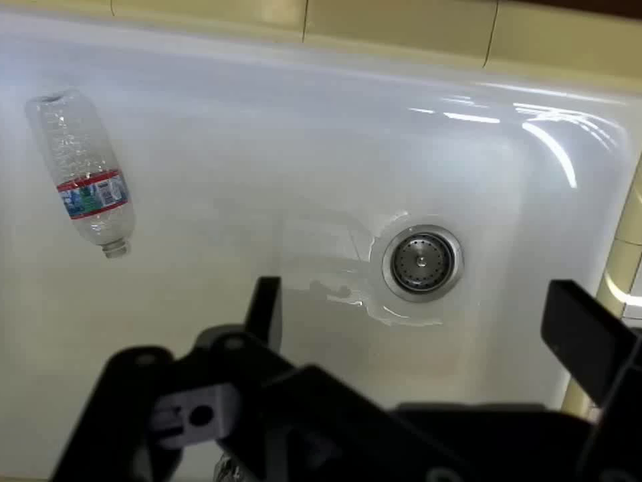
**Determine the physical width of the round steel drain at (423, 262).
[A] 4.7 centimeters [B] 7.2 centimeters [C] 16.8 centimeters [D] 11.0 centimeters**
[D] 11.0 centimeters

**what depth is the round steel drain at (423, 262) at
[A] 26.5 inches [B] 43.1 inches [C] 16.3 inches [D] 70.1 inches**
[A] 26.5 inches

